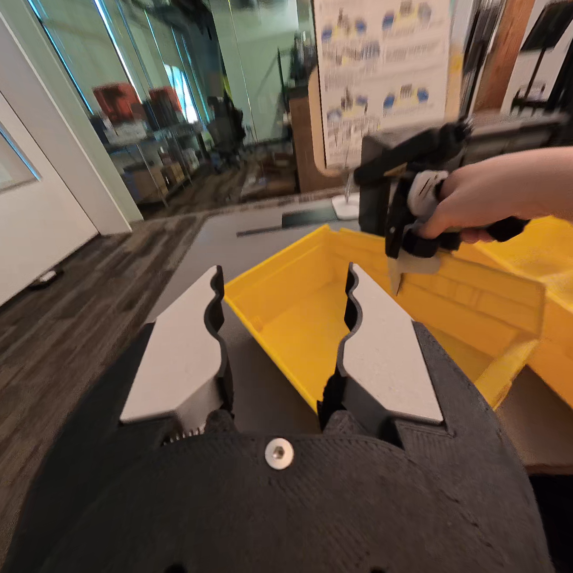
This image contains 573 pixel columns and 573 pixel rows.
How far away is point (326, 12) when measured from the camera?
526 millimetres

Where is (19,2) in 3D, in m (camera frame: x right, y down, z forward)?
(-2.300, -2.452, 2.074)

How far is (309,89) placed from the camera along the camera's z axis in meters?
0.56

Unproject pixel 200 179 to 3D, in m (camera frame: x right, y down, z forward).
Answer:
(-1.691, -2.102, 4.722)

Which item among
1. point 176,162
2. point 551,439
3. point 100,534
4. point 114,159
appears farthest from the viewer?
point 176,162

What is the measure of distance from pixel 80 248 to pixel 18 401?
2.19 m

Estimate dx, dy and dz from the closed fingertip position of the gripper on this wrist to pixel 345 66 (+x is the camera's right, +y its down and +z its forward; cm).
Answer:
(13.3, -48.3, 39.1)

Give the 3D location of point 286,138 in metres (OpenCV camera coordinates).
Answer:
(-0.003, -2.548, 4.151)

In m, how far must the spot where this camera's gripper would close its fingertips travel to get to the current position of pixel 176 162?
4.79

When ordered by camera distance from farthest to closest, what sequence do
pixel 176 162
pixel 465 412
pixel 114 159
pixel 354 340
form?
pixel 176 162 → pixel 114 159 → pixel 354 340 → pixel 465 412

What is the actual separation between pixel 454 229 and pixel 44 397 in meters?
1.86

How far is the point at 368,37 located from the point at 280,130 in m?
4.97

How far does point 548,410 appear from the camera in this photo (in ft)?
0.85

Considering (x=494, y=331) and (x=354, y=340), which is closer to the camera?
(x=354, y=340)

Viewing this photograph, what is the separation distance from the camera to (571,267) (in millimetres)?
390

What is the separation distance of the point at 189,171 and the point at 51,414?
438.5cm

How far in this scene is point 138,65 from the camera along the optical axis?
429.7 centimetres

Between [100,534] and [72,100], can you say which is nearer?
[100,534]

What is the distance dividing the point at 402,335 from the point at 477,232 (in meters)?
0.23

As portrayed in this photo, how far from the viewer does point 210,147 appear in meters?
4.96

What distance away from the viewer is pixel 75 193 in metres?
2.76

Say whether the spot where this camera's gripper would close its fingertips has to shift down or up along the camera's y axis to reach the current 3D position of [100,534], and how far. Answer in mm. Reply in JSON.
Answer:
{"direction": "down", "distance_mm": 56}

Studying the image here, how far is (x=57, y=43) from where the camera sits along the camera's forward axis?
2.88 meters

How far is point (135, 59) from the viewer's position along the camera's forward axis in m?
4.24

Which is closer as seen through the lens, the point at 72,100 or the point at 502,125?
the point at 502,125

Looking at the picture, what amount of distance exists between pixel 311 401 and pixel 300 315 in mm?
214

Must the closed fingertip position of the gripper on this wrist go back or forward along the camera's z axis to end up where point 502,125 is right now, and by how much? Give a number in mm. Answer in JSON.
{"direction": "forward", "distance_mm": 215}
